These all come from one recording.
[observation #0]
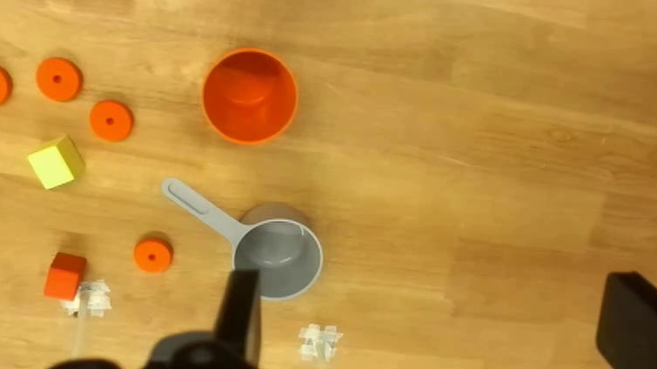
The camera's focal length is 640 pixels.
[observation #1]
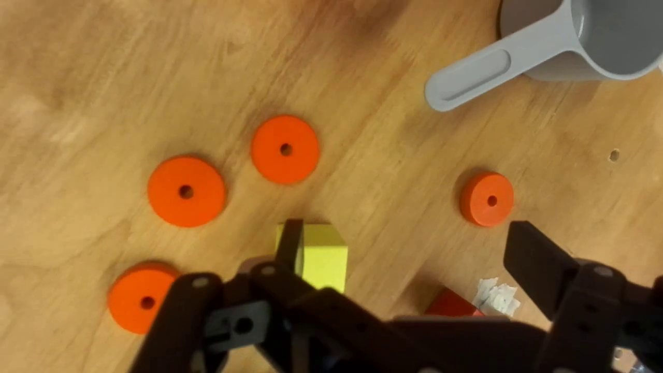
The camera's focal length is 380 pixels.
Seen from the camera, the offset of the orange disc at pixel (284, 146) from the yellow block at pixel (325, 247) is 0.023m to the left, 0.054m up and 0.010m forward.
